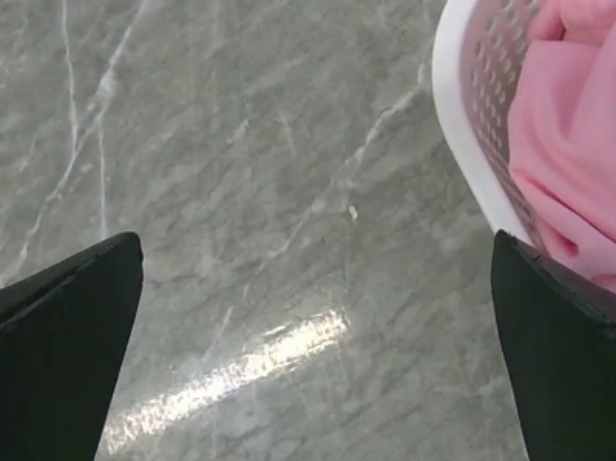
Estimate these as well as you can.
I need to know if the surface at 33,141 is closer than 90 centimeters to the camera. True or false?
true
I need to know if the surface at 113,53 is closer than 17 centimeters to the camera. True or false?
false
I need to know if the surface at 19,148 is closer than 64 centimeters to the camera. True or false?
true
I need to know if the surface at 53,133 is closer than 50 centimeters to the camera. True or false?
true
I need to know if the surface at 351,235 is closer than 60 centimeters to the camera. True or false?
true
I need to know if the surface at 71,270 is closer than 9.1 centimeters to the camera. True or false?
false
